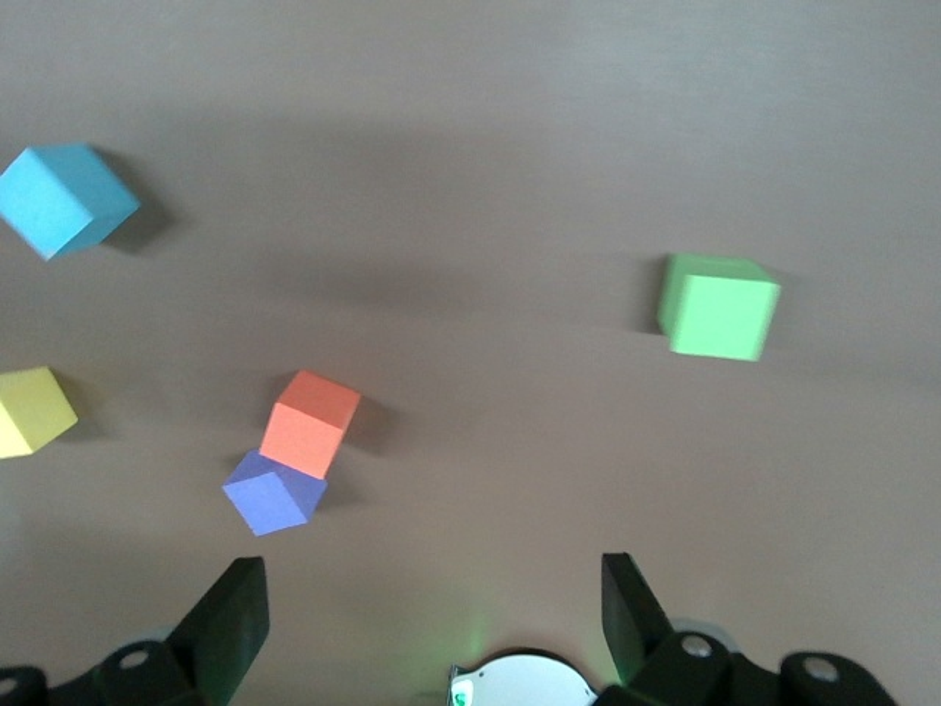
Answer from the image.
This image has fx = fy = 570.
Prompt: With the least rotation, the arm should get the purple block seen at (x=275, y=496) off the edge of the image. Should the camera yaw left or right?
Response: Right

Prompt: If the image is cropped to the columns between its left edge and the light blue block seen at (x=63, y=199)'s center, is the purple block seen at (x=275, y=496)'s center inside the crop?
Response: No

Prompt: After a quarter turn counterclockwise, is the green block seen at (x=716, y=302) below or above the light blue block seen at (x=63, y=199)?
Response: Above

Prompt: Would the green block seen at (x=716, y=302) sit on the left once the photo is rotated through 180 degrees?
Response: Yes

